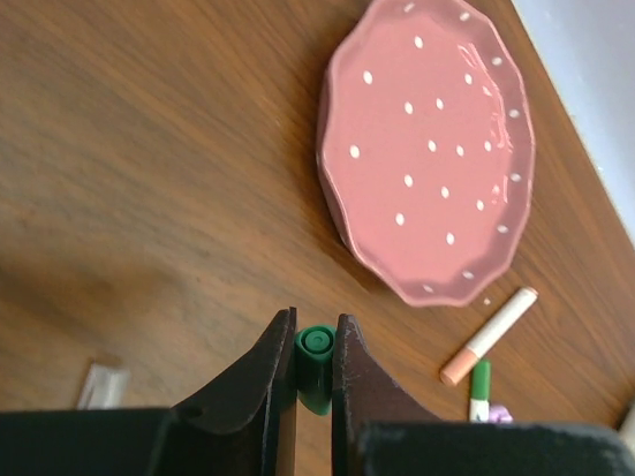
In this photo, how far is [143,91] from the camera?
19.7 cm

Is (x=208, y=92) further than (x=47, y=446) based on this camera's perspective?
Yes

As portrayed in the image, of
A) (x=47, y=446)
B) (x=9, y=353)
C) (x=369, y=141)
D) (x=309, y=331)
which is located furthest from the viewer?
(x=369, y=141)

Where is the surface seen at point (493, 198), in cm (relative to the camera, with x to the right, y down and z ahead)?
(13.2, -2.9, 32.8)

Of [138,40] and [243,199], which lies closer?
[138,40]

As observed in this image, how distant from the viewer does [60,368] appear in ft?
0.595

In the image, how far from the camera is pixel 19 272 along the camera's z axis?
0.174 meters

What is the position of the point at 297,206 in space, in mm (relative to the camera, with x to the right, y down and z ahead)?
(-10, -17, 243)

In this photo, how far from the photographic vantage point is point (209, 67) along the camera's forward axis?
0.214 m

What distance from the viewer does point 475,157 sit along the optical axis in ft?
1.029

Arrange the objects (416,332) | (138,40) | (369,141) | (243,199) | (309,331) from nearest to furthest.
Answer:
(309,331), (138,40), (243,199), (369,141), (416,332)

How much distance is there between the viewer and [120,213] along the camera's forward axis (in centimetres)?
19.3

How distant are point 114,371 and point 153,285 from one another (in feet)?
0.127

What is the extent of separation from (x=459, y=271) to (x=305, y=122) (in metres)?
0.147

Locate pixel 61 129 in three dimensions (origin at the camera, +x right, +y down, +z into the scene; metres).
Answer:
(-0.100, -0.042, 0.180)

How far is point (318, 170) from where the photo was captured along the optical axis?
9.45 inches

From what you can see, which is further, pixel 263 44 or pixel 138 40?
pixel 263 44

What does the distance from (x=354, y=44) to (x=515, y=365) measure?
0.290m

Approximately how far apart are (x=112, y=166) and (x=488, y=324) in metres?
0.280

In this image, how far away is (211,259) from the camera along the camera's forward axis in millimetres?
216

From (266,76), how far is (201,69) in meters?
0.034

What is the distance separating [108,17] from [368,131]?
5.37 inches

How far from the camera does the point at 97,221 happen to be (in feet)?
0.617
